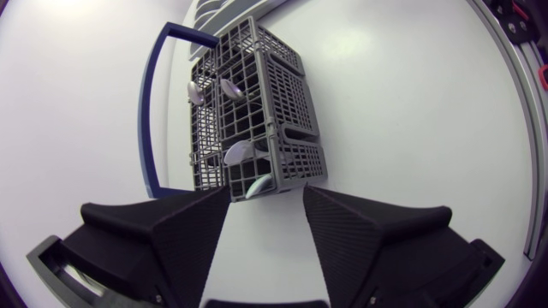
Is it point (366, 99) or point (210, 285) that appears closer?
point (366, 99)

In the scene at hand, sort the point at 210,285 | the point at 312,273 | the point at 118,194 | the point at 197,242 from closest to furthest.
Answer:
the point at 197,242, the point at 312,273, the point at 210,285, the point at 118,194

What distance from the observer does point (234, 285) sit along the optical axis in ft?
1.172

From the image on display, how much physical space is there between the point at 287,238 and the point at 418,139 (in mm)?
244

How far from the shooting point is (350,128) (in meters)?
0.244

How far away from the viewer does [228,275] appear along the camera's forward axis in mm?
372

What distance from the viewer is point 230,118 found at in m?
0.231

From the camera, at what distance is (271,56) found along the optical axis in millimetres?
235

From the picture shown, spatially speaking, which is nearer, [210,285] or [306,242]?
[306,242]

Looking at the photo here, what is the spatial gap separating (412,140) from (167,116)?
28.80 inches

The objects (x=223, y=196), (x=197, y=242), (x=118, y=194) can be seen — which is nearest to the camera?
(x=197, y=242)

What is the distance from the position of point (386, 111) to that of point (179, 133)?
55.7 centimetres

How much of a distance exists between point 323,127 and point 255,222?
0.207 m

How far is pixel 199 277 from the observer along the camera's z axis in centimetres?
6.7

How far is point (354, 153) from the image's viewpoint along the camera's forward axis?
237 millimetres

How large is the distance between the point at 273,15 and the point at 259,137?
312 millimetres

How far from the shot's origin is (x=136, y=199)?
0.503 metres

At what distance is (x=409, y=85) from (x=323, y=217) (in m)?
0.220

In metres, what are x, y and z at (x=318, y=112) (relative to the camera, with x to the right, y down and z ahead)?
(0.077, -0.040, 0.278)

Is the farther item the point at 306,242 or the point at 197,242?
the point at 306,242

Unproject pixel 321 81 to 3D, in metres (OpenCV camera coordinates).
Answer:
(0.084, -0.088, 0.278)

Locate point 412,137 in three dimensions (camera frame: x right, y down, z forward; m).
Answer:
(0.179, -0.003, 0.188)

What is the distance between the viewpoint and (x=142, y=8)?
24.99 inches
